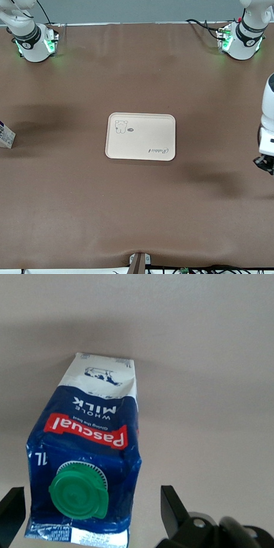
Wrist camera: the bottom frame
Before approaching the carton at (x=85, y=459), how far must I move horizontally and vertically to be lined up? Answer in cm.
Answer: left: 0.2 centimetres; up: 3.2 centimetres
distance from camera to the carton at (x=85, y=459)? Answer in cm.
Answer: 13.2 centimetres
